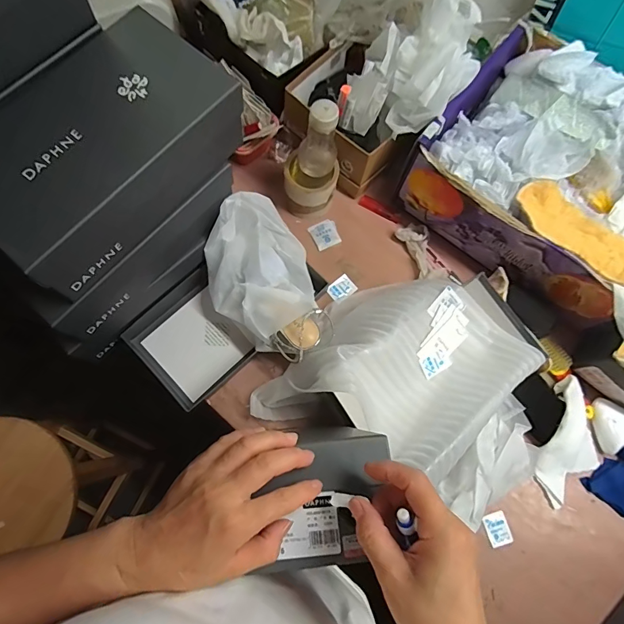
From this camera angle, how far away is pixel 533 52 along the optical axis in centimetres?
70.8

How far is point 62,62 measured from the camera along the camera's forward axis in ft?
1.432

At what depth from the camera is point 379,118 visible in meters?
0.663

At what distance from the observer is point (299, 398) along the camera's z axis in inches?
24.31

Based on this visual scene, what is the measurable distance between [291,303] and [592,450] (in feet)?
1.695

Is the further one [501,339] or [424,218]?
[424,218]

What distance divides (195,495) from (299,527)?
0.094 m

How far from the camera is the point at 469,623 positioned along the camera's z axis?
0.239 metres

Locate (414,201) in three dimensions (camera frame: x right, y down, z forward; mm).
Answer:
(170, -183, 702)

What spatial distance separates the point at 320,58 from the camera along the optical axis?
0.693 metres

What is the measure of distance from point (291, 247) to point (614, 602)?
705 millimetres

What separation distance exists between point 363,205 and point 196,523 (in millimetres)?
613

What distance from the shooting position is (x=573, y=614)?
0.578 m

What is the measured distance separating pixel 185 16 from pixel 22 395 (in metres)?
1.093

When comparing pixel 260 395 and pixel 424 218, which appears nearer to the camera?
pixel 260 395

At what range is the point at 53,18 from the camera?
16.81 inches

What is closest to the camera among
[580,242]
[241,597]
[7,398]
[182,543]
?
[182,543]

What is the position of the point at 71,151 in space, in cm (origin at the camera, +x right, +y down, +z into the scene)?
(-25.2, -16.6, 41.1)

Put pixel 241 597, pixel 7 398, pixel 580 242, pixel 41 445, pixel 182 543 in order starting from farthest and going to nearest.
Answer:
pixel 7 398
pixel 41 445
pixel 580 242
pixel 241 597
pixel 182 543

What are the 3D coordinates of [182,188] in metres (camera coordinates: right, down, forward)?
(-0.157, -0.146, 0.480)

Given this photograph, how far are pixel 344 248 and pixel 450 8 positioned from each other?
0.351m

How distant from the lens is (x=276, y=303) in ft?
1.917

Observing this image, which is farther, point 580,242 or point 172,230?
point 580,242
